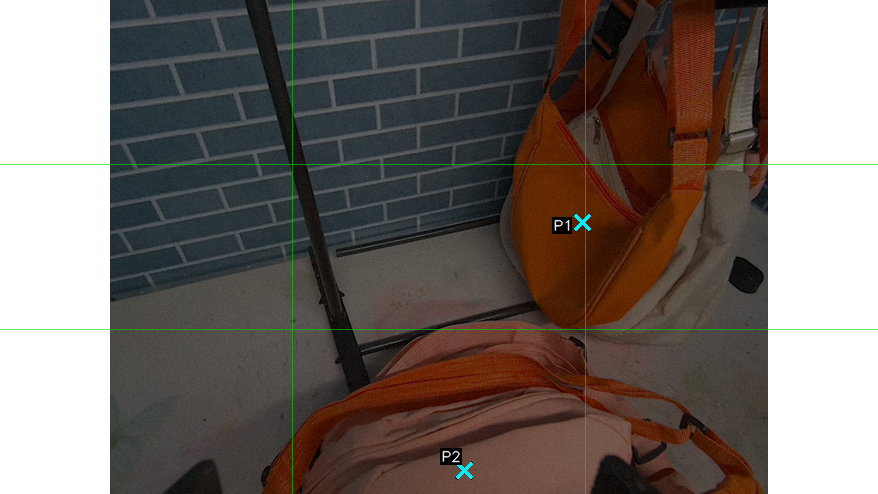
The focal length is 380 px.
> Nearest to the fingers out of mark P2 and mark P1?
mark P2
